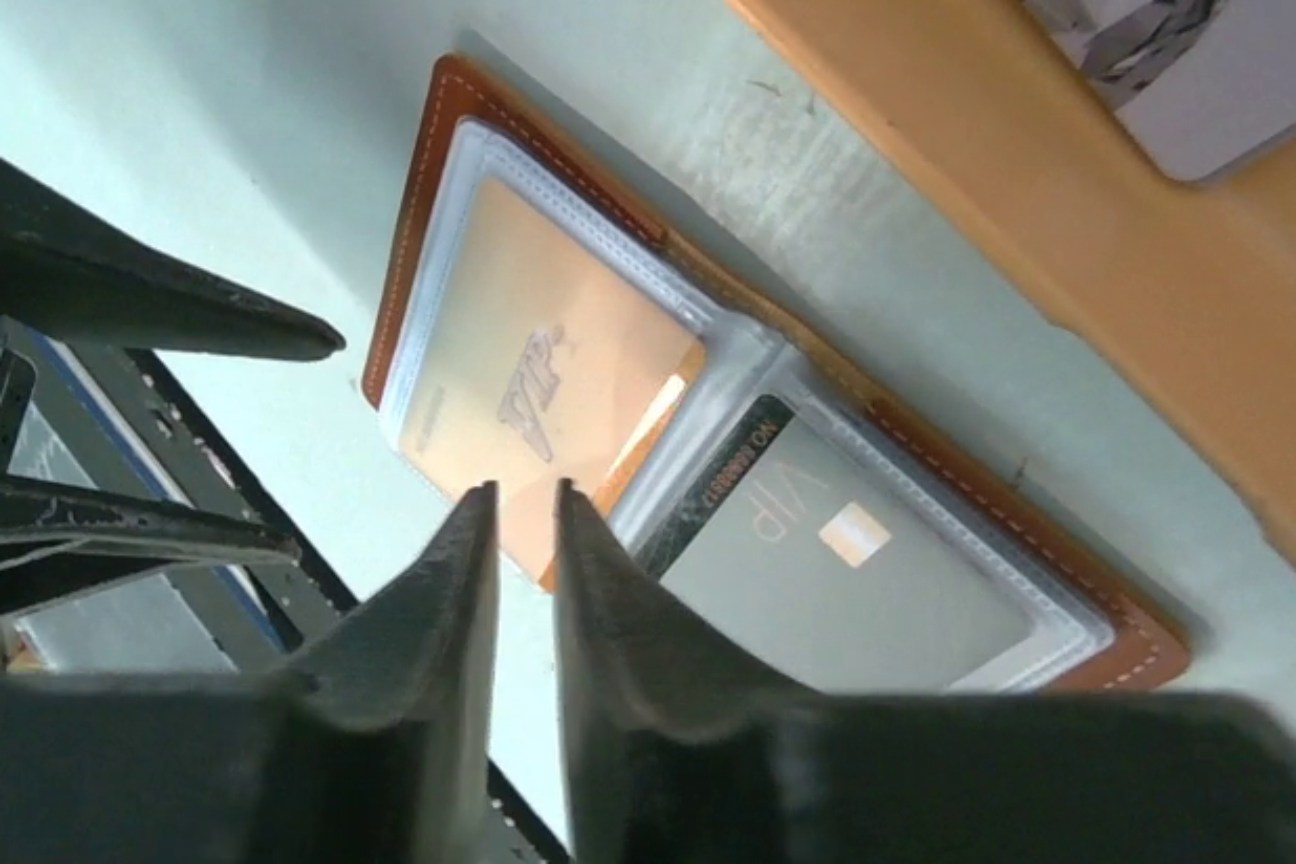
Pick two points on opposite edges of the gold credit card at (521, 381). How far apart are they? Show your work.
Real size ≈ 5.3 cm
Edge pixels: (437, 316), (634, 469)
Size in pixels = √((634 - 437)² + (469 - 316)²) = 249 px
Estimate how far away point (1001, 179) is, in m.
0.088
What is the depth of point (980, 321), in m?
0.130
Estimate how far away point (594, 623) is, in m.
0.089
